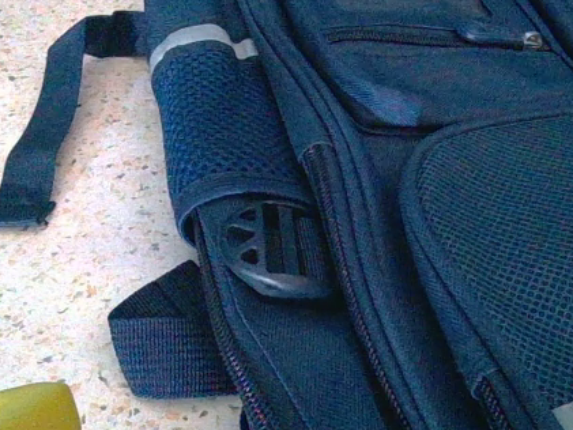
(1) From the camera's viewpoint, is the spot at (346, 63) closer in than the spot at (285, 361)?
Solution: nope
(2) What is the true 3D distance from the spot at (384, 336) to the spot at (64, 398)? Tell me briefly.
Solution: roughly 72 millimeters
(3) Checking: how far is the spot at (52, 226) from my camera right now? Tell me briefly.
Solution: Maybe 215 millimeters.
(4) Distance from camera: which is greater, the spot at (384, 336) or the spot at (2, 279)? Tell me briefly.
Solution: Farther: the spot at (2, 279)
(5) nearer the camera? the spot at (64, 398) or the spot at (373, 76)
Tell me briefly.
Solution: That's the spot at (64, 398).
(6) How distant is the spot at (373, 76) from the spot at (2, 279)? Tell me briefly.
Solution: I get 153 millimeters.
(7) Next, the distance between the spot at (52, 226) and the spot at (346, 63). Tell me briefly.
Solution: About 130 millimeters, straight-line.
